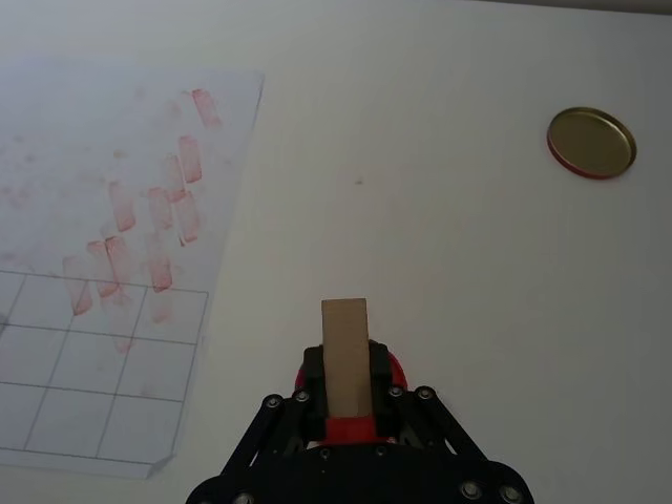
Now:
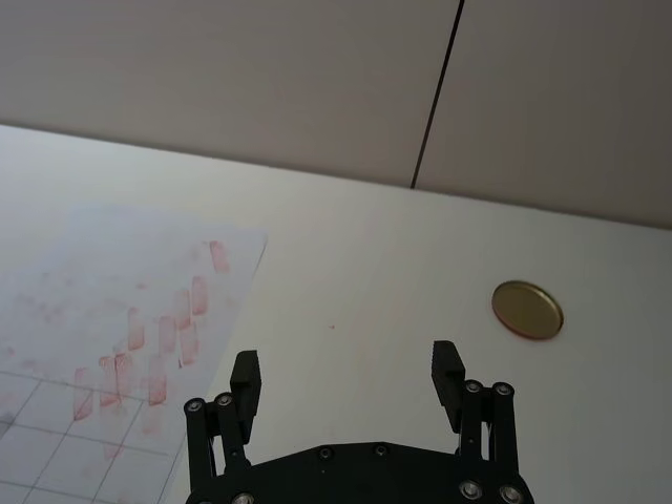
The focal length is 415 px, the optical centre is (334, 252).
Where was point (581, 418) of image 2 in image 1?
[652, 265]
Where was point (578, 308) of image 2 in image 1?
[654, 136]
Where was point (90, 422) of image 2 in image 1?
[93, 315]
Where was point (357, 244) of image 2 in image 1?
[377, 76]
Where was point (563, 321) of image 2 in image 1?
[635, 155]
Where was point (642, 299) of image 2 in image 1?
out of view
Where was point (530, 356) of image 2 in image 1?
[594, 199]
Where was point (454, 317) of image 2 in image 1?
[501, 159]
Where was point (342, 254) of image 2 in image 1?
[359, 91]
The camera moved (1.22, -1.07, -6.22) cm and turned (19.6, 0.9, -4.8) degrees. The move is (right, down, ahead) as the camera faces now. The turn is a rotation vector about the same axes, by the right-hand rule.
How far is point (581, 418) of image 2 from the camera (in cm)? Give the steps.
In image 1: (652, 265)
Lens distortion: small
Corrected for the turn = (652, 265) rotated by (-19.6, -0.9, 4.8) degrees = (660, 443)
Shift in x = 660 - 581 = 79 px
Pixels from centre = 660 - 334 = 326 px
Depth = (focal length * move right - pixels from centre * move ahead) / shift = (415 * 1.22 - 326 * (-6.22)) / 79 = (506.3 - (-2027.72)) / 79 = 2534.02 / 79 = 32.1 cm
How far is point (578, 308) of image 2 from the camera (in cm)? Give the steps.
In image 1: (654, 136)
Lens distortion: small
Corrected for the turn = (654, 136) rotated by (-19.6, -0.9, 4.8) degrees = (639, 307)
Shift in x = 639 - 578 = 61 px
Pixels from centre = 639 - 334 = 305 px
Depth = (focal length * move right - pixels from centre * move ahead) / shift = (415 * 1.22 - 305 * (-6.22)) / 61 = (506.3 - (-1897.1)) / 61 = 2403.4 / 61 = 39.4 cm
